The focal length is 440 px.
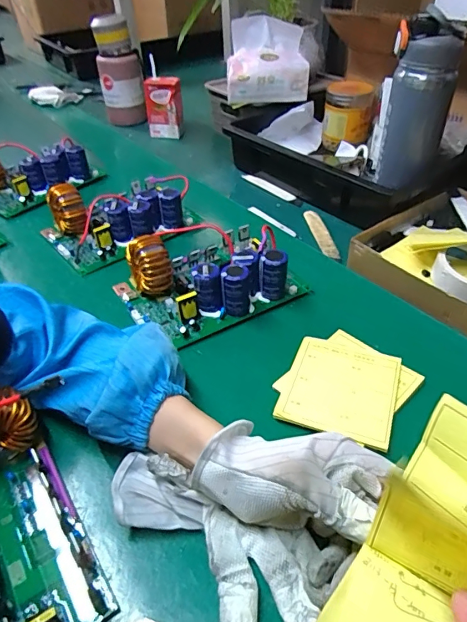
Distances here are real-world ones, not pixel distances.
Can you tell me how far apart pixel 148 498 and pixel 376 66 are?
2.713 feet

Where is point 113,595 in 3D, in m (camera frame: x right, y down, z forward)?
(-0.078, 0.185, 0.288)

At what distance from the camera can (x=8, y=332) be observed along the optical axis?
343 millimetres

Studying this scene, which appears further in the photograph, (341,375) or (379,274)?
(379,274)

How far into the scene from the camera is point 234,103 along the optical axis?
2.734 ft

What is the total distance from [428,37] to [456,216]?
221 millimetres

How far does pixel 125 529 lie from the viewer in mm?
322

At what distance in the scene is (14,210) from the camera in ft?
2.319

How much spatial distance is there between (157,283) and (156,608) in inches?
12.04

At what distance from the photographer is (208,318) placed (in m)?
0.477

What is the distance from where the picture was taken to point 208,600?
0.283 metres

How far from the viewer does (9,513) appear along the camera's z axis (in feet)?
1.062

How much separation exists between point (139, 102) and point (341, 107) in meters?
0.463

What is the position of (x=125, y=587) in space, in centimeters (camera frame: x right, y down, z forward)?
(-7.1, 18.3, 29.2)

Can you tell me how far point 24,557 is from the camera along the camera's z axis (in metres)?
0.302

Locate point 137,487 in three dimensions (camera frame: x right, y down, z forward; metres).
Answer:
(-0.072, 0.131, 0.328)

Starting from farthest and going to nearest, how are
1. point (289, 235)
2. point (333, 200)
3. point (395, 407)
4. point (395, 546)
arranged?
point (333, 200)
point (289, 235)
point (395, 407)
point (395, 546)

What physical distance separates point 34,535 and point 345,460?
225 mm

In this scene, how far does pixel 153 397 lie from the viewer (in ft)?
1.113

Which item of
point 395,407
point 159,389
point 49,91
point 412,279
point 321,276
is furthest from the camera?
point 49,91

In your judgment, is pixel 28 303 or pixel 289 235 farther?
pixel 289 235

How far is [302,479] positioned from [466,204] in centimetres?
50.2

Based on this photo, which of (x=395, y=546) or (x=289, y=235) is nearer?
(x=395, y=546)
